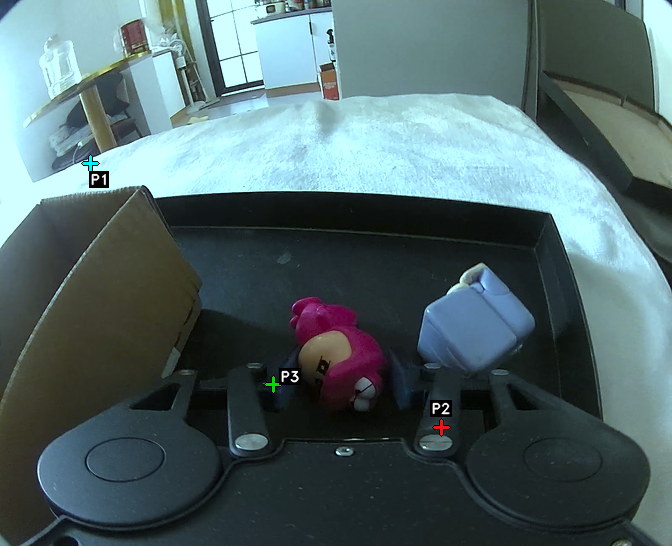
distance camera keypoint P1 55.0 centimeters
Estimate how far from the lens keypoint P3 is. 9.3 centimeters
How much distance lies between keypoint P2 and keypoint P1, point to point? 87.4 centimeters
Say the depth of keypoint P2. 6.2 centimeters
